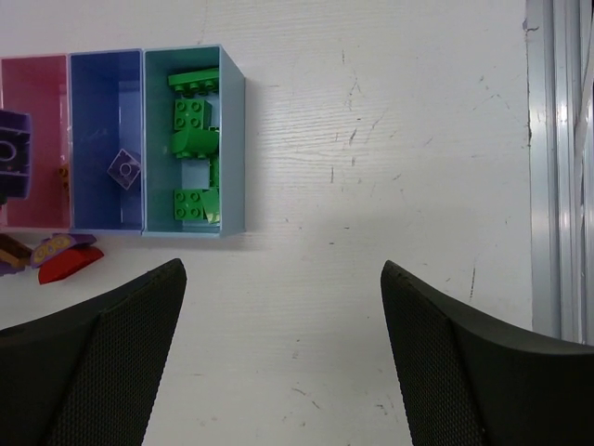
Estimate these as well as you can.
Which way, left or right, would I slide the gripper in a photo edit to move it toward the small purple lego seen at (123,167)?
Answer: left
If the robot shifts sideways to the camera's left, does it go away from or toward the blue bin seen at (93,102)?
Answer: toward
